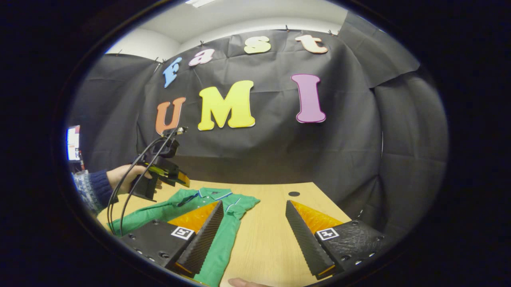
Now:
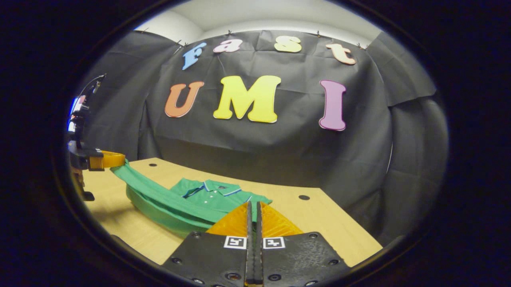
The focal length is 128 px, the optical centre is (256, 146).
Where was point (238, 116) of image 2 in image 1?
[220, 125]
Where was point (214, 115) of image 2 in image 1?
[199, 128]
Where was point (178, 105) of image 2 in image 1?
[166, 123]
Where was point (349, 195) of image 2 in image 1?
[344, 186]
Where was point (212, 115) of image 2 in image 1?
[197, 128]
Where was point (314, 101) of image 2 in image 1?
[289, 97]
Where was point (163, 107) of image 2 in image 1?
[153, 127]
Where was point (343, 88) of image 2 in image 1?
[317, 79]
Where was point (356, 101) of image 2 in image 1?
[334, 89]
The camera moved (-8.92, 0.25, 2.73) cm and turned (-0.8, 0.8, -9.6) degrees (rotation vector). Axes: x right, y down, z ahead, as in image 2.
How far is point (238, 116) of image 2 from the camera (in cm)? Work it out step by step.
Same point in image 1: (220, 125)
Lens distortion: too large to triangulate
Estimated depth: about 62.2 cm
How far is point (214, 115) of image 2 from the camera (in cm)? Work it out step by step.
Same point in image 1: (199, 128)
Lens distortion: too large to triangulate
Estimated depth: about 64.5 cm
